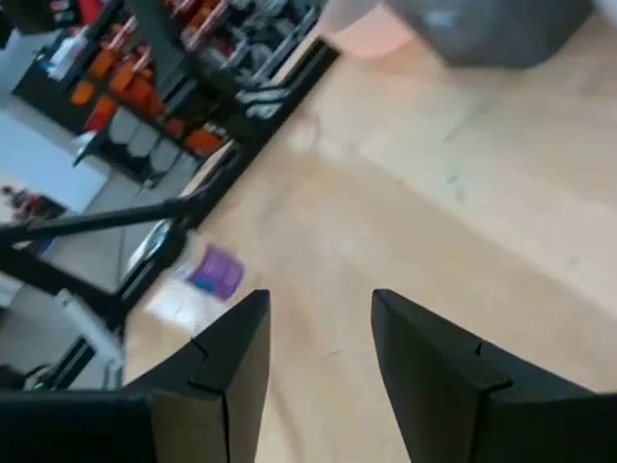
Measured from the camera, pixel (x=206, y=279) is 436 mm away.
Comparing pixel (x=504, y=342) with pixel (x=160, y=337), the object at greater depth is pixel (x=160, y=337).
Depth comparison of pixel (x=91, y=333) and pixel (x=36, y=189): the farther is pixel (x=36, y=189).
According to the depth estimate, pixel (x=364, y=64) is 528 mm from the camera.
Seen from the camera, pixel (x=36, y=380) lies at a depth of 708 mm.
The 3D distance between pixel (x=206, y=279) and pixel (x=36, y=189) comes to 5122 mm.
